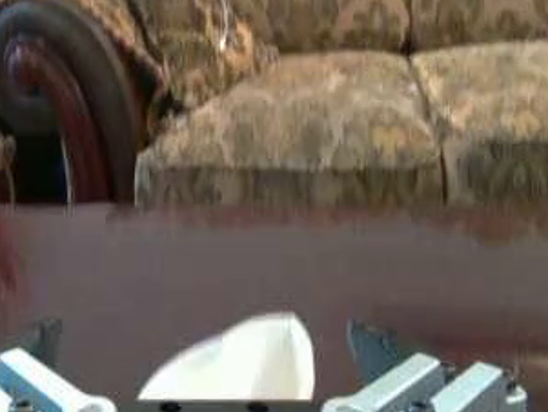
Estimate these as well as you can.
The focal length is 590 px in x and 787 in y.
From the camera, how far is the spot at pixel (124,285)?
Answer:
Approx. 49.7 cm
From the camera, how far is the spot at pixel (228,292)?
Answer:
Approx. 48.1 cm
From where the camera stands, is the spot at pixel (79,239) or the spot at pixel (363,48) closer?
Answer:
The spot at pixel (79,239)
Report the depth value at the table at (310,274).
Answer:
Approx. 50.3 cm
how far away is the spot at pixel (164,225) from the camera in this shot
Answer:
Approx. 59.8 cm
